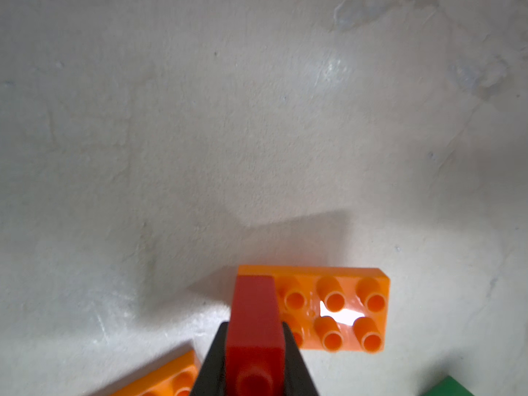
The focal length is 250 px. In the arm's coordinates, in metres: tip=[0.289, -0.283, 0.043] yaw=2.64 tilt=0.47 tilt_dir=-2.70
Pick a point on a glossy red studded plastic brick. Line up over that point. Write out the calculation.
Glossy red studded plastic brick: at (254, 306)
Spot straight below the gripper: (243, 303)
Gap right in the picture ≈ -0.004 m
Gap up in the picture ≈ 0.017 m
Picture right, in the arm's axes = (cos(yaw), sin(yaw)) = (cos(2.64), sin(2.64)) = (-0.877, 0.481)
Picture up, in the arm's axes = (-sin(yaw), cos(yaw)) = (-0.481, -0.877)
Move = gap right × picture right + gap up × picture up = -0.004 × (-0.877, 0.481) + 0.017 × (-0.481, -0.877) = (-0.005, -0.017) m
Goal = tip + move = (0.289, -0.283) + (-0.005, -0.017) = (0.284, -0.300) m
Distance to move = √((-0.005)² + (-0.017)²) = 0.018 m
Lined up to begin with (within 0.02 m)? 0.018 < 0.02, so yes
